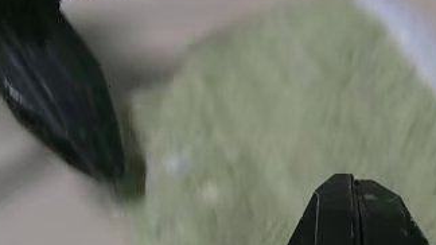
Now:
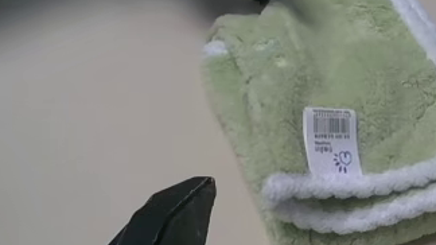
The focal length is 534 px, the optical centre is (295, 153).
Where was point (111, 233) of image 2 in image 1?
out of view
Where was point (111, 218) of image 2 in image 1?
out of view
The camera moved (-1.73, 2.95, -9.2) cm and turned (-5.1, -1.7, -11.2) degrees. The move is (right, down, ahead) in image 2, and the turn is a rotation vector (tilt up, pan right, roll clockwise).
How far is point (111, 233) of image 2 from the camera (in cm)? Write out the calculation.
Match in image 1: out of view, so can't triangulate
Depth ≈ 23.6 cm
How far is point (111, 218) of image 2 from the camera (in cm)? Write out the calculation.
Match in image 1: out of view, so can't triangulate
Depth ≈ 24.1 cm
